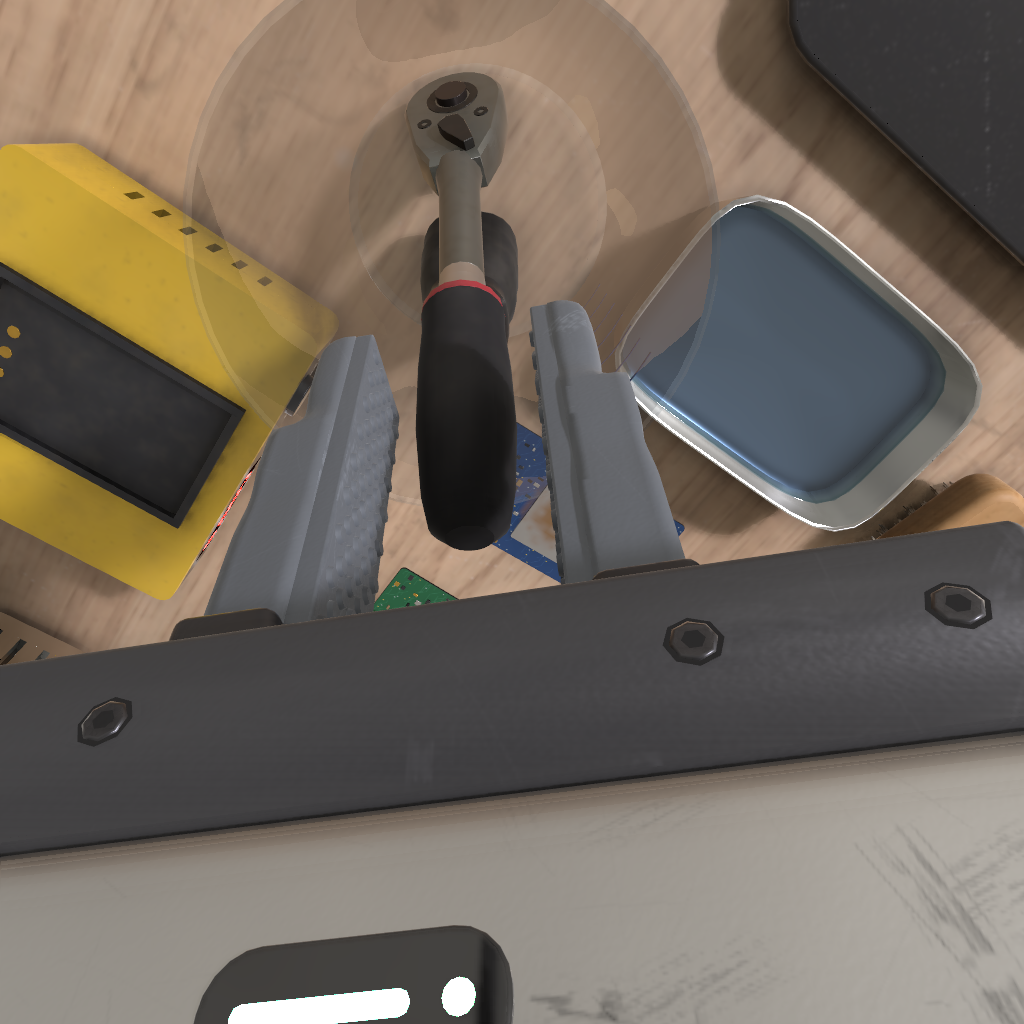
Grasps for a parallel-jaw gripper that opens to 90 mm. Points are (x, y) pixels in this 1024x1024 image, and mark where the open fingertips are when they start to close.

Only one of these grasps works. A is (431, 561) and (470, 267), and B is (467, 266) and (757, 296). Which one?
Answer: A

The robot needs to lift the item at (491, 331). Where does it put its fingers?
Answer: [[371, 413], [565, 395]]

